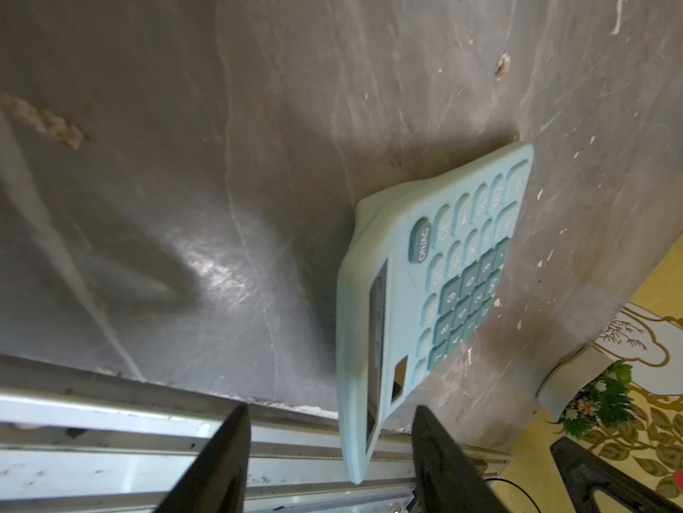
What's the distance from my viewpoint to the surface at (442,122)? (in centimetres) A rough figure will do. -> 14 cm
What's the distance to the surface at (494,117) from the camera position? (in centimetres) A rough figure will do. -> 15 cm
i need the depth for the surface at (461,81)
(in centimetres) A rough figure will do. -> 13 cm
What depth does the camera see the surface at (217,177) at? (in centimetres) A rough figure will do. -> 9 cm
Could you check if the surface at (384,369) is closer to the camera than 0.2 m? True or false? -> true
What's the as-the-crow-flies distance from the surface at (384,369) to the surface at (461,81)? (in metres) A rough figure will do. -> 0.12 m
